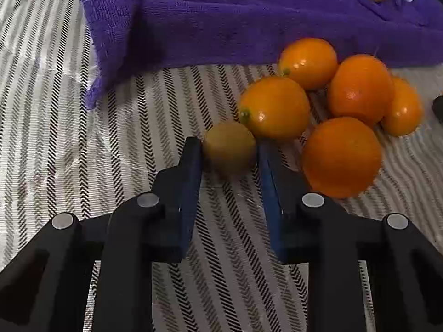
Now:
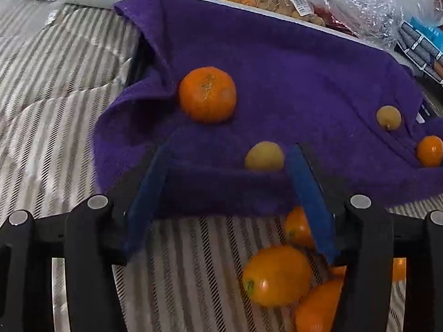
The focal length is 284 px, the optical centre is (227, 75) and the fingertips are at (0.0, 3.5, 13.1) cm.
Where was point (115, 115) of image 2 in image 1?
out of view
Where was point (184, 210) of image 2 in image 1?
[172, 54]
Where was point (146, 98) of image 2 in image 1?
out of view
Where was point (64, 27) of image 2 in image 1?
out of view
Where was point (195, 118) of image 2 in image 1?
out of view
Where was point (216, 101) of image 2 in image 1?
out of view
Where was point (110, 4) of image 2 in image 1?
out of view
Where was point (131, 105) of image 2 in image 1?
out of view
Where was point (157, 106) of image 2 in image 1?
out of view
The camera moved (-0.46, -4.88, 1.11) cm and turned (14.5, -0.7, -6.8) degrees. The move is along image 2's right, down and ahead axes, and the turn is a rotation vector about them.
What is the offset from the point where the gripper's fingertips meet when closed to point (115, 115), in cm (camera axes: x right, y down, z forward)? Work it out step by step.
In image 1: out of view, so can't triangulate
Depth by eye ≈ 13.7 cm
Right of the camera ≈ -5.8 cm
Down from the camera ≈ 2.1 cm
Offset = (right, down, depth) − fingertips = (-5.8, 2.1, 13.7) − (0.0, 3.5, 13.1) = (-5.8, -1.4, 0.6) cm
Would the fingertips close on that exact spot? no
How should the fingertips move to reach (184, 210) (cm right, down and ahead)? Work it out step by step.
In image 1: (172, 54)
Lens distortion: too large to triangulate
Depth by eye ≈ 14.1 cm
Right of the camera ≈ -2.4 cm
Down from the camera ≈ 7.4 cm
Offset = (right, down, depth) − fingertips = (-2.4, 7.4, 14.1) − (0.0, 3.5, 13.1) = (-2.4, 3.9, 1.0) cm
Would the fingertips close on that exact spot? no
